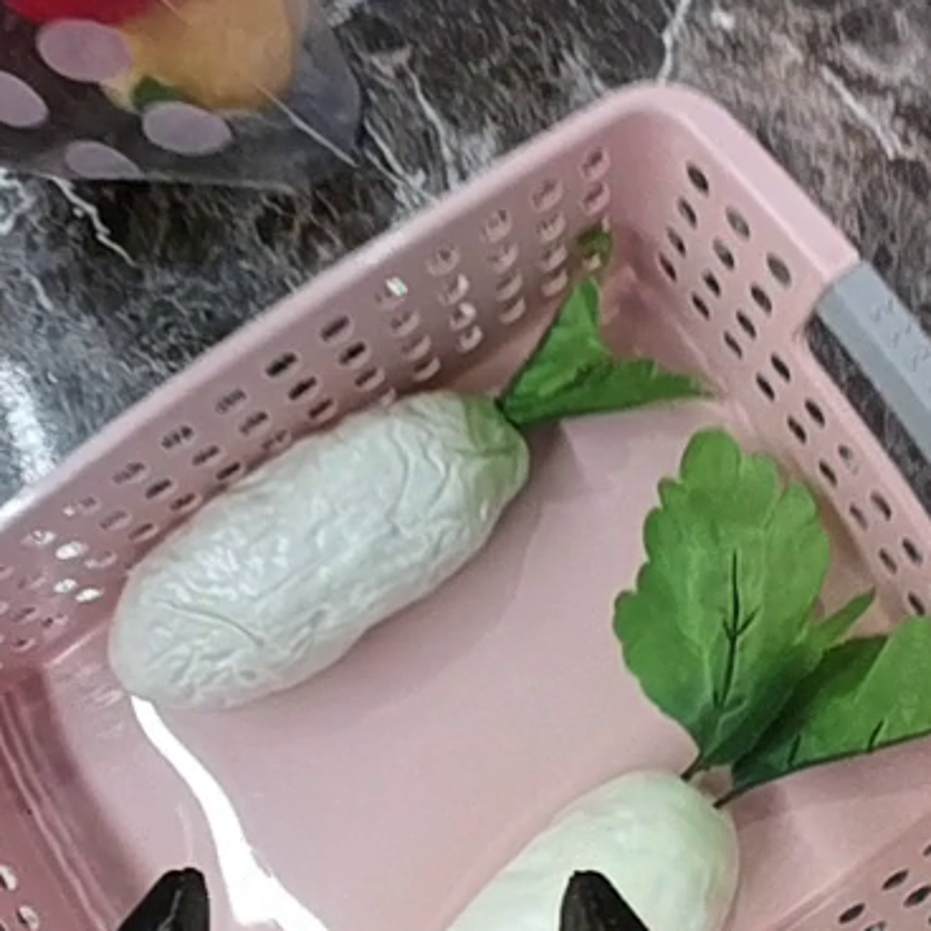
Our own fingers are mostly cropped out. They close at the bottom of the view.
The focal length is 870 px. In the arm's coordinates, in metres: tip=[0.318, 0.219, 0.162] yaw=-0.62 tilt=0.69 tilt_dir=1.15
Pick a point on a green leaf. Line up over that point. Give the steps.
Green leaf: pixel (891, 689)
Spot straight below the gripper: (472, 773)
Error right in the picture ~ 0.111 m
Error up in the picture ~ 0.018 m
Picture right, in the arm's axes = (cos(yaw), sin(yaw)) = (cos(-0.62), sin(-0.62)) = (0.814, -0.581)
Picture up, in the arm's axes = (-sin(yaw), cos(yaw)) = (0.581, 0.814)
Move = error right * picture right + error up * picture up = 0.111 * (0.814, -0.581) + 0.018 * (0.581, 0.814) = (0.101, -0.050) m
Goal = tip + move = (0.318, 0.219) + (0.101, -0.050) = (0.419, 0.169) m
Length of the move = sqrt(0.101**2 + (-0.050)**2) = 0.113 m
Lined up before moving (within 0.02 m)? 0.113 >= 0.02, so no
